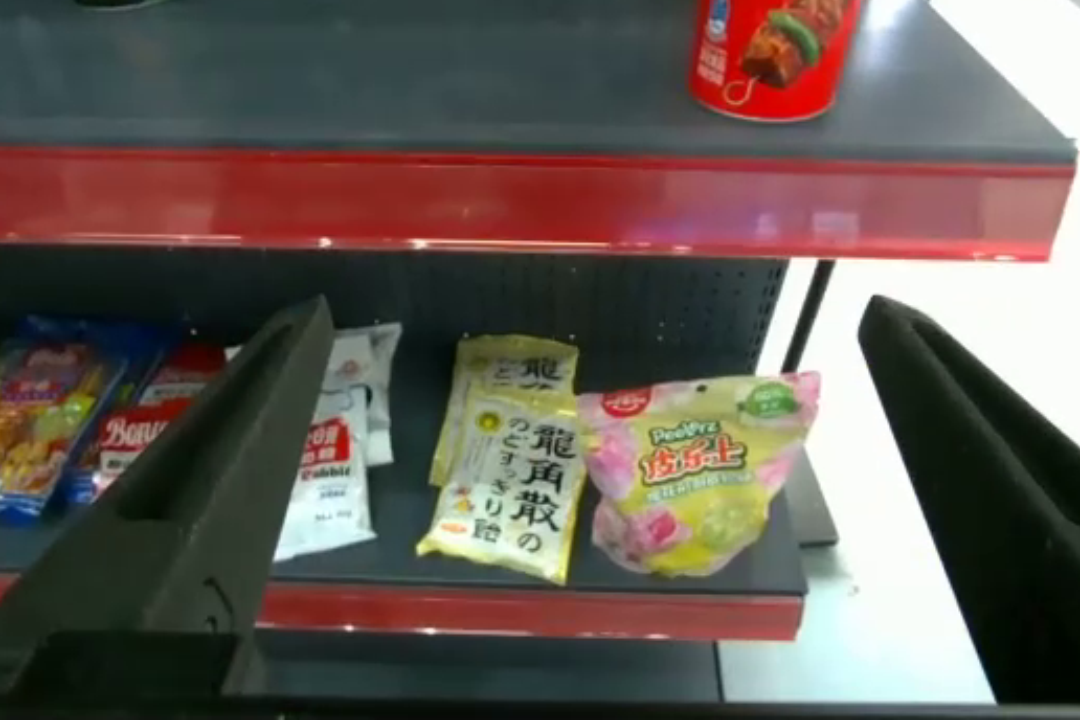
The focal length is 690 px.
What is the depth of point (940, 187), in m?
0.28
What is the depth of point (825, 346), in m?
1.57
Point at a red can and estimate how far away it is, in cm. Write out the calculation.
Pixel: (777, 11)
Edge pixels: (695, 43), (848, 43)
Apparent size = 848 − 695 = 153 px
Real size ≈ 6.0 cm
Depth = focal length × real size / apparent size = 690 × 6.0 / 153 = 27.1 cm
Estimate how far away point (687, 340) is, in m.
0.79
